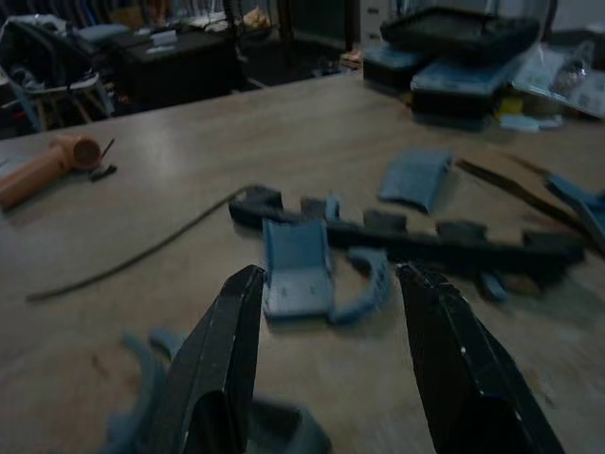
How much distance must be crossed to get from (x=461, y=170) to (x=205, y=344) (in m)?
0.347

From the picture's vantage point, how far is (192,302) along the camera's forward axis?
270 mm

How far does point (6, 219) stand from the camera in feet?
1.260

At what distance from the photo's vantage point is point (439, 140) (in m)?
0.417

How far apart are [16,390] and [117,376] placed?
60 millimetres

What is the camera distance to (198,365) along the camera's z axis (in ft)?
0.225

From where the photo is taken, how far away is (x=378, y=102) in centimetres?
51.5

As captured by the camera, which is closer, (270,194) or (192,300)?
(192,300)

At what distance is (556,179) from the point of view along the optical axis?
0.907 feet

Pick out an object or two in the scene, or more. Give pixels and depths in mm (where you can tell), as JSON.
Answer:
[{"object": "small grey-blue plastic bracket", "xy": [297, 267], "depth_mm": 278}, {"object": "thin dark wire", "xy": [142, 254]}]

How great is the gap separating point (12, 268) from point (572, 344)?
40.3 cm

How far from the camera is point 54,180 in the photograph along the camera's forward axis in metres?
0.436

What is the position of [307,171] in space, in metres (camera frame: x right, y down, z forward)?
(0.006, -0.057, 0.395)

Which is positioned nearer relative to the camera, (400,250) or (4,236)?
(400,250)

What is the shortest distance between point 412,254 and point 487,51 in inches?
11.33

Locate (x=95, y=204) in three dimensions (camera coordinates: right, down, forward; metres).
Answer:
(-0.207, -0.023, 0.387)

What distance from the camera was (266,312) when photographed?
9.83 inches

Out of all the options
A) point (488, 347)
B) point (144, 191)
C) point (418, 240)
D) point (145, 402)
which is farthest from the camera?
point (144, 191)
